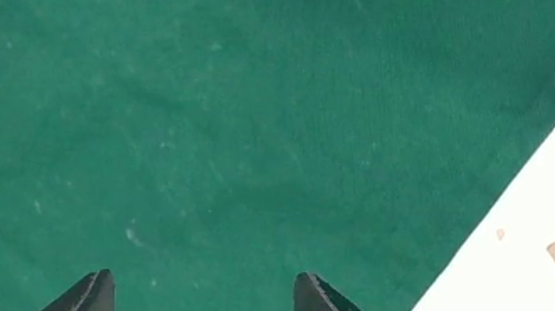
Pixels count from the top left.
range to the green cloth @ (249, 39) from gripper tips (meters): 0.106
